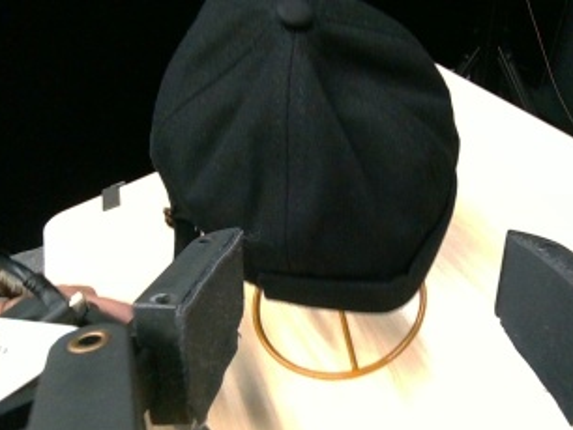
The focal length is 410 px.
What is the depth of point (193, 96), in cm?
19.2
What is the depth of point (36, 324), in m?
0.18
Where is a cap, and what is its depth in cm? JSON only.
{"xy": [309, 141], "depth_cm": 17.1}
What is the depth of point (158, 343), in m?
0.07
